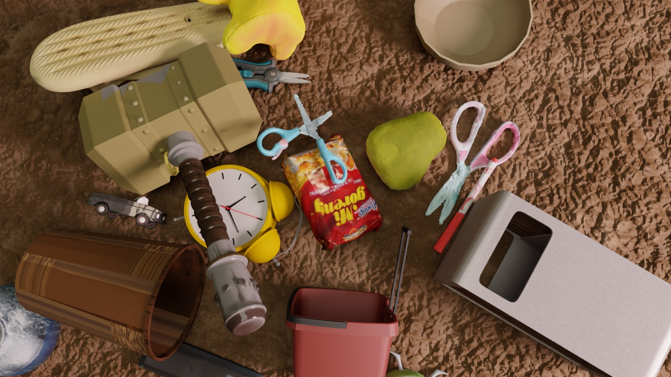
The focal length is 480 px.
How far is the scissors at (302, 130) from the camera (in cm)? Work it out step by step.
Opposite edges: (259, 135), (346, 178)
True size across the view ≈ 11.7 cm
Size in the image = √((346 − 259)² + (178 − 135)²) = 97 px
Distance = focal length × true size / size in the image = 480 × 11.7 / 97 = 57.9 cm
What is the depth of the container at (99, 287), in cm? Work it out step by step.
Opposite edges: (29, 245), (197, 310)
True size across the view ≈ 20.9 cm
Size in the image = √((197 − 29)² + (310 − 245)²) = 180 px
Distance = focal length × true size / size in the image = 480 × 20.9 / 180 = 55.7 cm
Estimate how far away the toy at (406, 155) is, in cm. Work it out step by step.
Opposite edges: (373, 168), (444, 128)
True size across the view ≈ 10.4 cm
Size in the image = √((444 − 373)² + (168 − 128)²) = 81 px
Distance = focal length × true size / size in the image = 480 × 10.4 / 81 = 61.6 cm
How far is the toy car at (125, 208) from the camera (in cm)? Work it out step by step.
Opposite edges: (87, 198), (165, 219)
True size across the view ≈ 10.2 cm
Size in the image = √((165 − 87)² + (219 − 198)²) = 81 px
Distance = focal length × true size / size in the image = 480 × 10.2 / 81 = 60.4 cm
